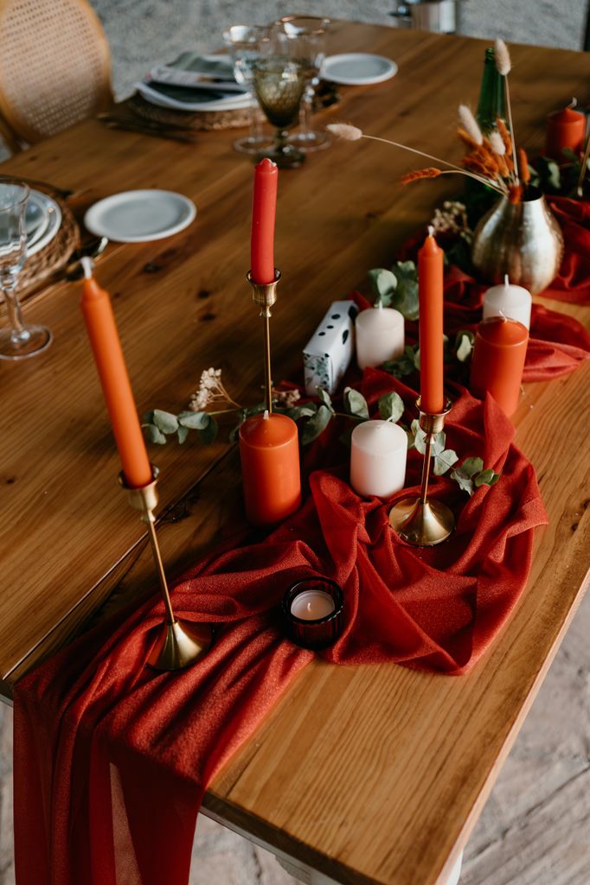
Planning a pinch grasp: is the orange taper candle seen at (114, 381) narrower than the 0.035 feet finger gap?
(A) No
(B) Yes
A

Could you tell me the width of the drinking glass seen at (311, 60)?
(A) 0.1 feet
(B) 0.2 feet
B

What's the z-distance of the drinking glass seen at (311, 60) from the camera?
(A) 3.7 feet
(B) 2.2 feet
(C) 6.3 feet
C

